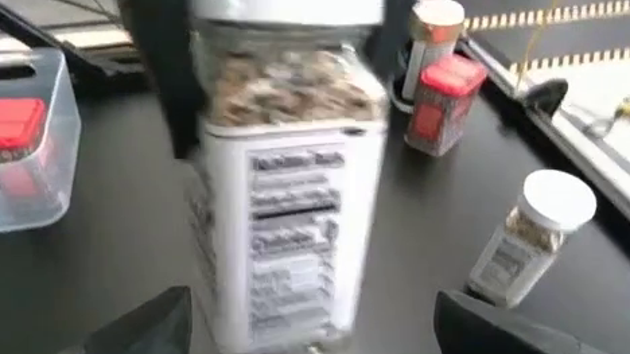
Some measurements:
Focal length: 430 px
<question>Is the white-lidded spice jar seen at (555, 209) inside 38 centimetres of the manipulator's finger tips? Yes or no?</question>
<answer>yes</answer>
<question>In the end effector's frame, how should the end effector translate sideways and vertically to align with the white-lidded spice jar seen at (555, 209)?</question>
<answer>17.4 centimetres to the right; 3.1 centimetres down</answer>
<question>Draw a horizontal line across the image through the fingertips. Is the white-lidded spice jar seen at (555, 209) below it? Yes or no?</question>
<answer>no</answer>
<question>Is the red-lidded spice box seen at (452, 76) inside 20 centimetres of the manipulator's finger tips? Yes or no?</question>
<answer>no</answer>
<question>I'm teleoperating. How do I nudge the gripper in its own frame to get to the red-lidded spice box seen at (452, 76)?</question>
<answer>17.6 centimetres to the right; 4.8 centimetres up; 38.5 centimetres forward</answer>
